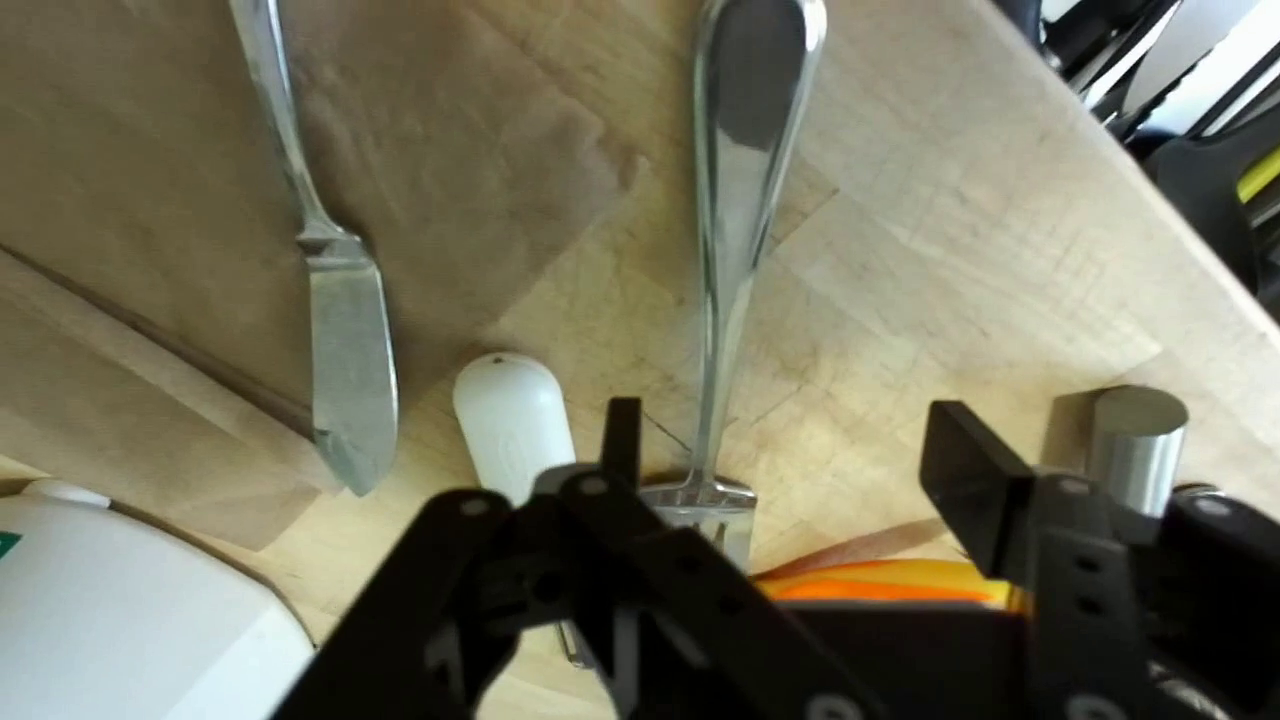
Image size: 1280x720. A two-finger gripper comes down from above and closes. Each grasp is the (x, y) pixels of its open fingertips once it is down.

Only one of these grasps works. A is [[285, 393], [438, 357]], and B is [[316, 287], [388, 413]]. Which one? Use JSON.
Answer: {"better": "A", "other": "finger_hits_object"}

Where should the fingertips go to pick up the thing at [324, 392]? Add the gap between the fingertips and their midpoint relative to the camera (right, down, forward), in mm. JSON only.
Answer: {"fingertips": [[282, 382], [444, 407]], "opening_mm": 43, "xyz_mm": [-78, 9, 203]}

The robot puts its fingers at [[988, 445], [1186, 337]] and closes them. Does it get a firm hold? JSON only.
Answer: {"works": false, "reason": "slips"}

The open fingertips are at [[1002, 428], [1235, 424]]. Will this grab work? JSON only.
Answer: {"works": true}

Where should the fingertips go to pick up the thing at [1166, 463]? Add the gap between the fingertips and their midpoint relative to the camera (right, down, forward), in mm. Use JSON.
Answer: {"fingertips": [[1040, 438], [1197, 416]], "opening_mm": 42, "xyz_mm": [136, 18, 212]}

